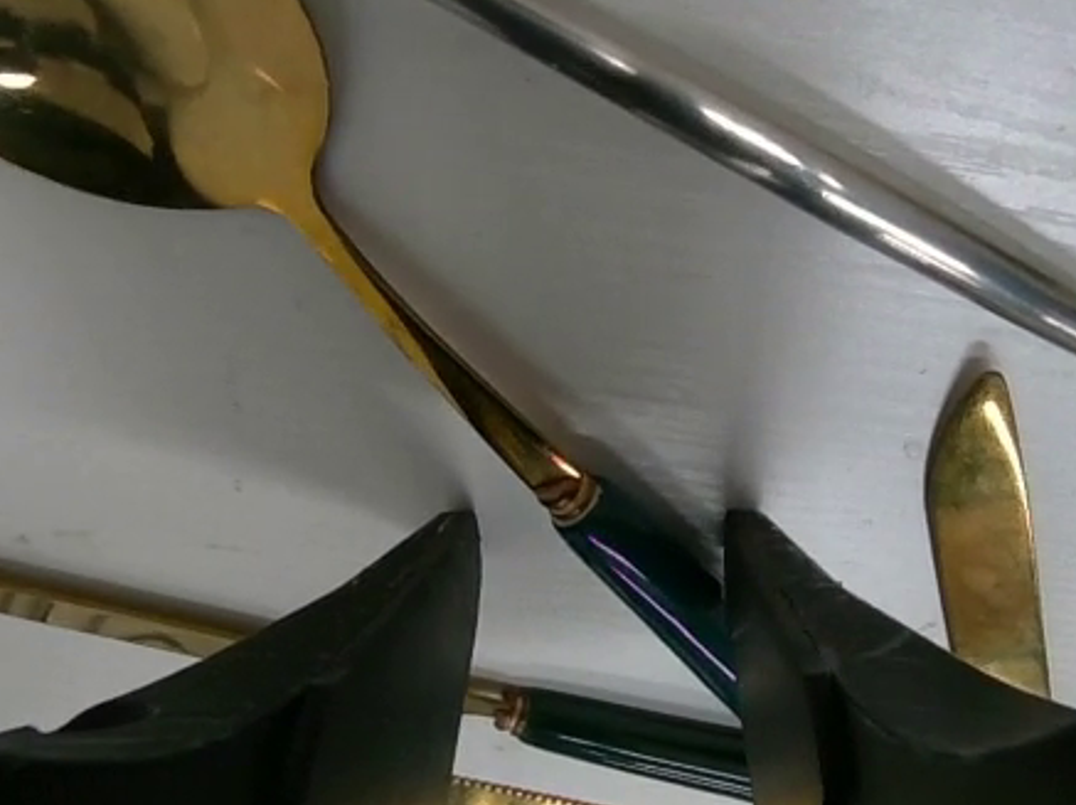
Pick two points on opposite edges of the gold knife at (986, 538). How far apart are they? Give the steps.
Actual span ≈ 1.4 cm
Endpoints: (935, 546), (1032, 531)
Span in the image = √((1032 - 935)² + (546 - 531)²) = 98 px
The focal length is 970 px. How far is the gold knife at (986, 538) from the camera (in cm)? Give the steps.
Distance = focal length · actual span / span in the image = 970 · 1.4 / 98 = 13.9 cm
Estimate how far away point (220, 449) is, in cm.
13.9
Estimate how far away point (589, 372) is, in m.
0.13
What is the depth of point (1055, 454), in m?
0.14
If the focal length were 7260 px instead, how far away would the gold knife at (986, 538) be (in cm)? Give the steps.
Distance = focal length · actual span / span in the image = 7260 · 1.4 / 98 = 103.7 cm
